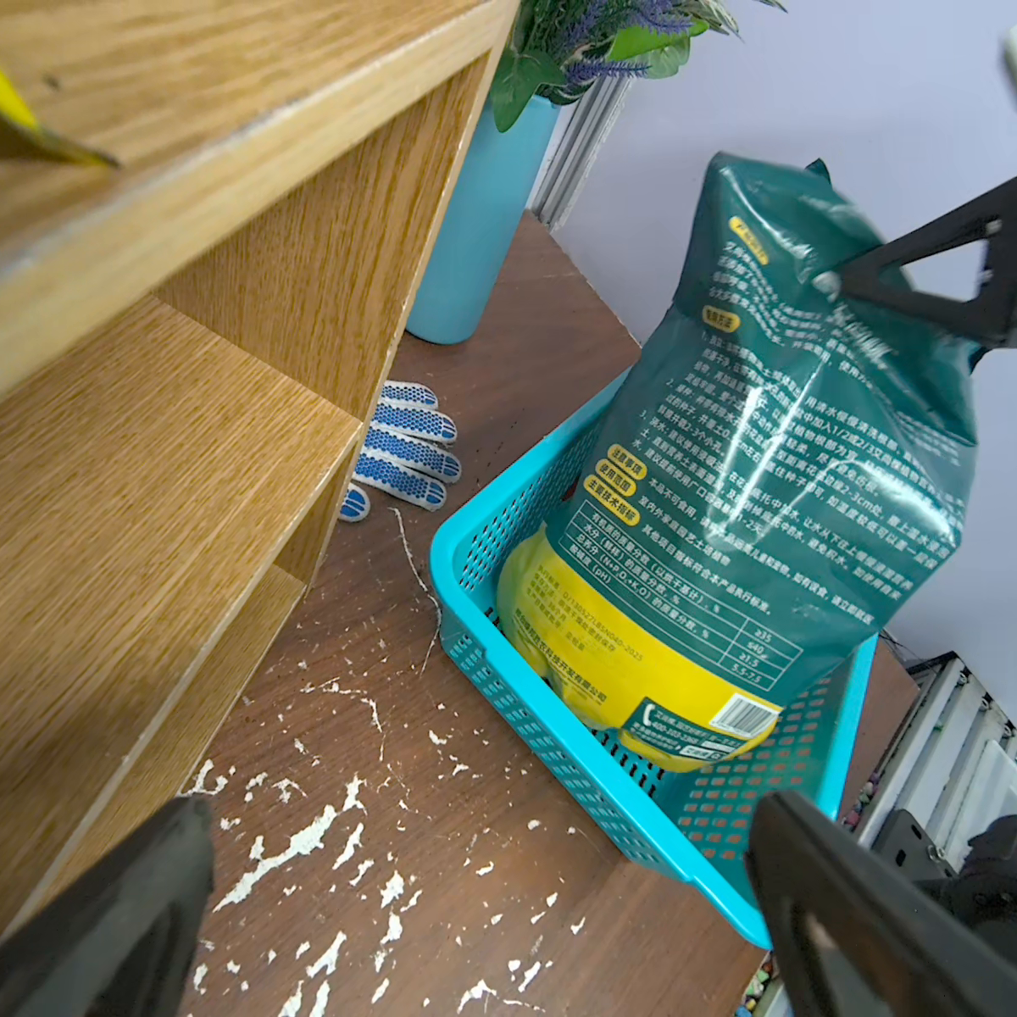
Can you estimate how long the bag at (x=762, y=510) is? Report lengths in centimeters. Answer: 26.6 centimetres.
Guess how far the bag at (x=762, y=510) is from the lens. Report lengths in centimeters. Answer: 29.9 centimetres.
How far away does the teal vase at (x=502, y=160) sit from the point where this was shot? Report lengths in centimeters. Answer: 42.5 centimetres.
